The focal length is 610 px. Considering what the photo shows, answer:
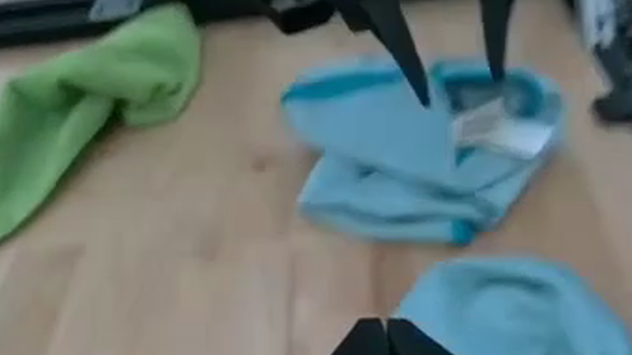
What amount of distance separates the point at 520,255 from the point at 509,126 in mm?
87

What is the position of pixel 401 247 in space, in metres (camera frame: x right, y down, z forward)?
(0.052, 0.043, 0.364)

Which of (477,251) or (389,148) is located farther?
(389,148)

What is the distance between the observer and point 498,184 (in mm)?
371

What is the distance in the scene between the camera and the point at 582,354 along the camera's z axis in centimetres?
26.0

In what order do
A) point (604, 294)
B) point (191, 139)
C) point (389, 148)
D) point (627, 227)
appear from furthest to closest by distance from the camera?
point (191, 139)
point (389, 148)
point (627, 227)
point (604, 294)

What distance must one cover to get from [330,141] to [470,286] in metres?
0.146

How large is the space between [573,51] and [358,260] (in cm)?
27.0

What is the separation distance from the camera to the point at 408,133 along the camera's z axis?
39.7cm

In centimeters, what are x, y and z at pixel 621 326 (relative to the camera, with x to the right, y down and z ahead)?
(14.8, 7.2, 28.2)

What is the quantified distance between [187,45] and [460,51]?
23.5 cm

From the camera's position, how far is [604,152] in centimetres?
40.0

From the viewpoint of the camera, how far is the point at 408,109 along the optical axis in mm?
411

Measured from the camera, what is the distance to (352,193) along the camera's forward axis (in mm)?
387

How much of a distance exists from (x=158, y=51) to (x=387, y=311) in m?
0.310

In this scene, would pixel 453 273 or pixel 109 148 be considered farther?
pixel 109 148

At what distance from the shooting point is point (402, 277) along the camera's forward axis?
0.347 meters

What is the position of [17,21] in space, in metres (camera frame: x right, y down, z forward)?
(-0.308, -0.160, 0.650)

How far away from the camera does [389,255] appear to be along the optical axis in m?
0.360

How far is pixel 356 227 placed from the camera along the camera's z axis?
1.240ft

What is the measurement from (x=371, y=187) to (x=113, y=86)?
0.223 meters

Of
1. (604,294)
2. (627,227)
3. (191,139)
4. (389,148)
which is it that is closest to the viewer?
(604,294)
